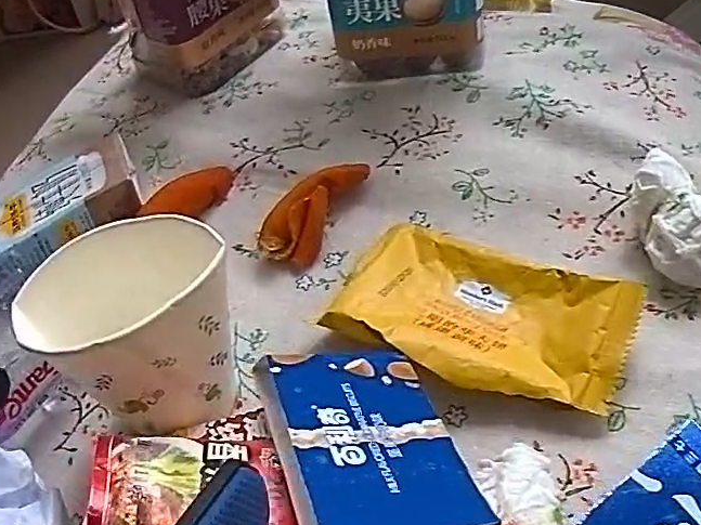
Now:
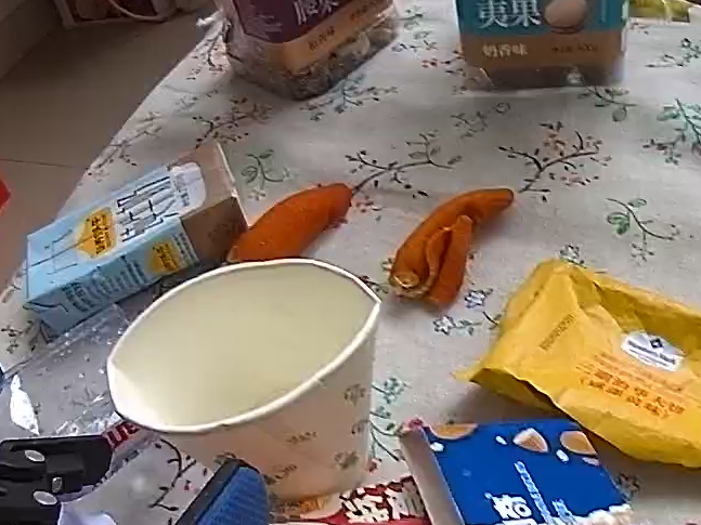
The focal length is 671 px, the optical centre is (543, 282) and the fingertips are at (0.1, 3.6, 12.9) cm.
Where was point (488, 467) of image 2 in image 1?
[317, 385]
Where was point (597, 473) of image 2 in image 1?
[417, 395]
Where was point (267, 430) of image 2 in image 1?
[132, 351]
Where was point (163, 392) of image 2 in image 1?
[52, 323]
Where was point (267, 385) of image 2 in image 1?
[134, 314]
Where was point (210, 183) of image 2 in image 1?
[110, 168]
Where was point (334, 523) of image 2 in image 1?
[194, 440]
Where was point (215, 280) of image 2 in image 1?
[97, 235]
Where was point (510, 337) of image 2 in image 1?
[354, 286]
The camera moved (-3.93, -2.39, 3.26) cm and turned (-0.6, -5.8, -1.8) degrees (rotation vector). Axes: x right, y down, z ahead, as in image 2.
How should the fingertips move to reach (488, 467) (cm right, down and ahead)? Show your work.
Same point in image 1: (317, 385)
Lens distortion: too large to triangulate
Estimated depth ≈ 19.3 cm
Right of the camera ≈ -1.6 cm
Down from the camera ≈ 5.5 cm
From the fingertips = (right, down, depth) - fingertips = (-1.6, 5.5, 19.3) - (0.1, 3.6, 12.9) = (-1.7, 1.9, 6.4) cm
If I closed now, would that point be between the fingertips? no
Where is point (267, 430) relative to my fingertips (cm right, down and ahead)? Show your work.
Same point in image 1: (132, 351)
Lens distortion: large, but it mostly cancels out here
With the camera's turn undone = (132, 351) rotated by (0.6, 5.8, 1.8) degrees = (219, 329)
Shift in y = 329 - 430 = -101 px
Pixels from centre = 329 - 282 = 47 px
Depth = (focal length × move down - pixels from centre × move ahead) / shift = (671 × (-2.39) - 47 × 3.26) / (-101) = (-1603.69 - 153.22) / (-101) = -1756.91 / (-101) = 17.4 cm
Right of the camera ≈ -7.7 cm
Down from the camera ≈ 4.2 cm
From the fingertips = (right, down, depth) - fingertips = (-7.7, 4.2, 17.4) - (0.1, 3.6, 12.9) = (-7.8, 0.6, 4.5) cm
If I closed now, would that point be between the fingertips? no
